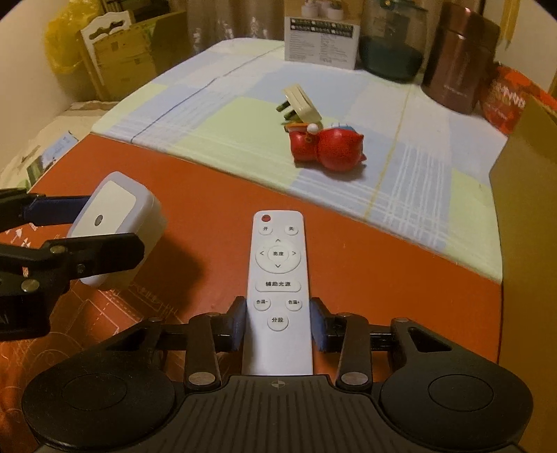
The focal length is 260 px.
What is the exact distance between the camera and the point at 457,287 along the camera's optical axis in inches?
6.70

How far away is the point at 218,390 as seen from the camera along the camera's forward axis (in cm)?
5.3

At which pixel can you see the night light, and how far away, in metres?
(115,223), 0.117 metres

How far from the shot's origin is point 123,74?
821 millimetres

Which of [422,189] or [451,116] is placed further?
[451,116]

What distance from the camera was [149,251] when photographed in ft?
0.420

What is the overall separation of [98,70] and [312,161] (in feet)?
4.267

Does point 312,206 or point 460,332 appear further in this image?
point 312,206

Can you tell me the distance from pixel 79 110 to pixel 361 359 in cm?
156.6

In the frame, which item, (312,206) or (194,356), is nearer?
(194,356)

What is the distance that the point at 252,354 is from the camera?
0.409 ft

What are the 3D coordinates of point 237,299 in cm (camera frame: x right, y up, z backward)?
(-2.2, -3.1, -13.8)

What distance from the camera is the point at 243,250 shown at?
7.51 inches

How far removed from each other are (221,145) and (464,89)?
396 mm

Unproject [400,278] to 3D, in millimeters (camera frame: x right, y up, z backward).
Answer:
(91, -28, -177)

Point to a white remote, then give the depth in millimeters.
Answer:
[277, 275], 155 millimeters

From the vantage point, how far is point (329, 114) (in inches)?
11.49

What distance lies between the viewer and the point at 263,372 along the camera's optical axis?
0.384ft

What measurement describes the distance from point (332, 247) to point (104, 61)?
131.8 centimetres
